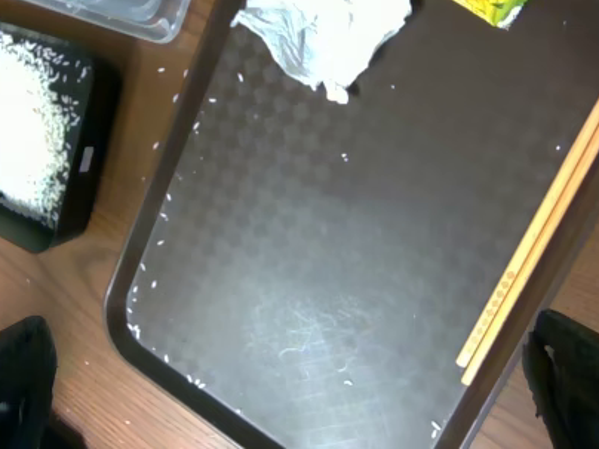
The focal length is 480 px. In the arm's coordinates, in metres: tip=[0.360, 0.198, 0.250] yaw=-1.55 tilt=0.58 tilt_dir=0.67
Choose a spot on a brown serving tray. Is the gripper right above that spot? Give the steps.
Brown serving tray: at (301, 288)
Going straight down, the gripper lands at: (419, 237)
Gap right in the picture ≈ -0.088 m
Gap up in the picture ≈ -0.042 m
Picture right, in the arm's axes = (cos(yaw), sin(yaw)) = (cos(-1.55), sin(-1.55)) = (0.021, -1.000)
Picture up, in the arm's axes = (-sin(yaw), cos(yaw)) = (1.000, 0.021)
Move = gap right × picture right + gap up × picture up = -0.088 × (0.021, -1.000) + (-0.042) × (1.000, 0.021) = (-0.044, 0.087) m
Goal = tip + move = (0.360, 0.198) + (-0.044, 0.087) = (0.316, 0.285) m
Distance to move = √((-0.044)² + 0.087²) = 0.097 m
Lined up (within 0.02 m)? 0.097 ≥ 0.02, so no
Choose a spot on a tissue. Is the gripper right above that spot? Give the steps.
Tissue: at (331, 9)
Going straight down, the gripper lands at: (419, 237)
Gap right in the picture ≈ -0.055 m
Gap up in the picture ≈ 0.156 m
Picture right, in the arm's axes = (cos(yaw), sin(yaw)) = (cos(-1.55), sin(-1.55)) = (0.021, -1.000)
Picture up, in the arm's axes = (-sin(yaw), cos(yaw)) = (1.000, 0.021)
Move = gap right × picture right + gap up × picture up = -0.055 × (0.021, -1.000) + 0.156 × (1.000, 0.021) = (0.155, 0.058) m
Goal = tip + move = (0.360, 0.198) + (0.155, 0.058) = (0.515, 0.256) m
Distance to move = √(0.155² + 0.058²) = 0.165 m
Lined up (within 0.02 m)? 0.165 ≥ 0.02, so no
